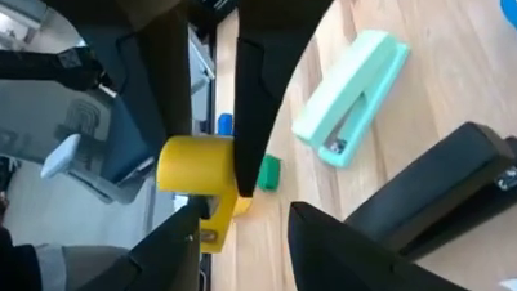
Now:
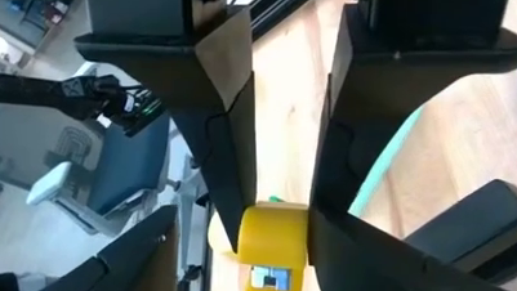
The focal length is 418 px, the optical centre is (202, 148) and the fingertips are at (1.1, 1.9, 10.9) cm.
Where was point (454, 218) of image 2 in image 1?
[429, 162]
